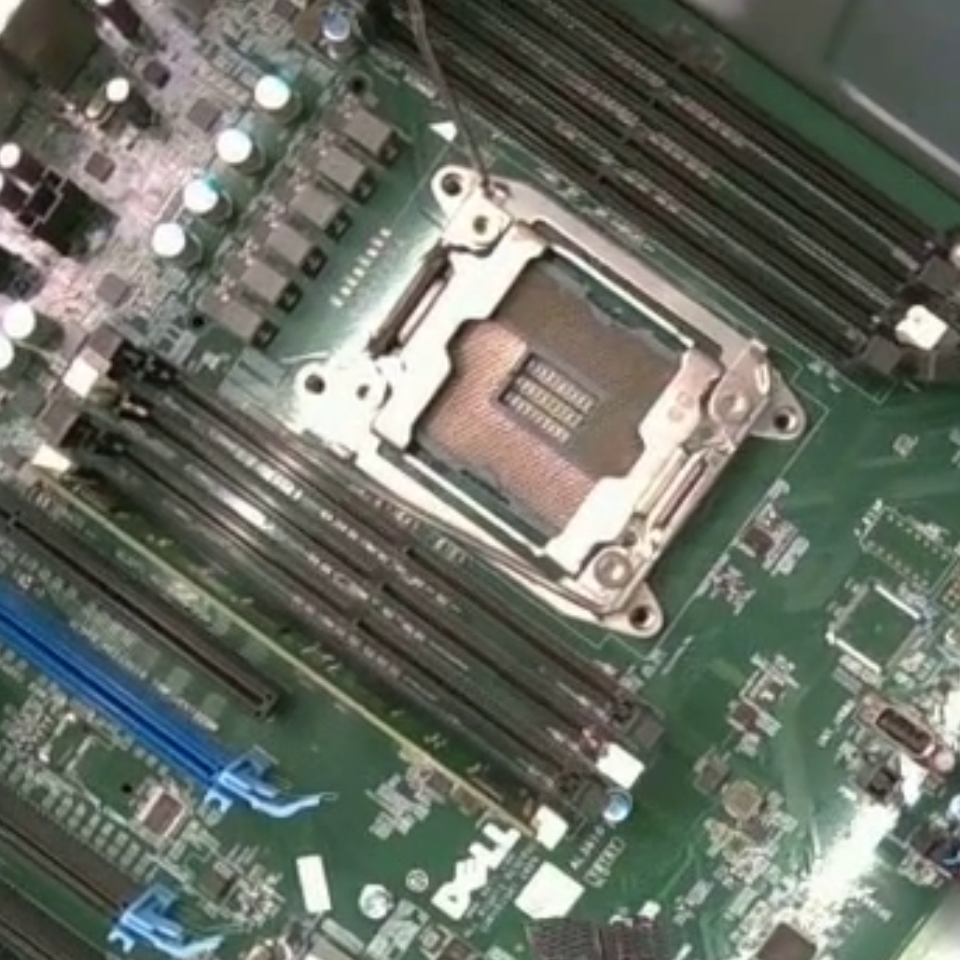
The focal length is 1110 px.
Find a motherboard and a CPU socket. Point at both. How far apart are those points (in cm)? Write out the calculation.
Motherboard: pixel (384, 519), depth ~ 26.1 cm
CPU socket: pixel (538, 398), depth ~ 25.7 cm
Difference across the image ~ 4.6 cm
Depth difference = 26.1 - 25.7 = 0.4 cm
Distance = sqrt(difference across the image**2 + depth difference**2) = sqrt(4.6**2 + 0.4**2) = 4.6 cm
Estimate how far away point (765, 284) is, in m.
0.250
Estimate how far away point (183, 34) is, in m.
0.260
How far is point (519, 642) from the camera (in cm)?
25.9
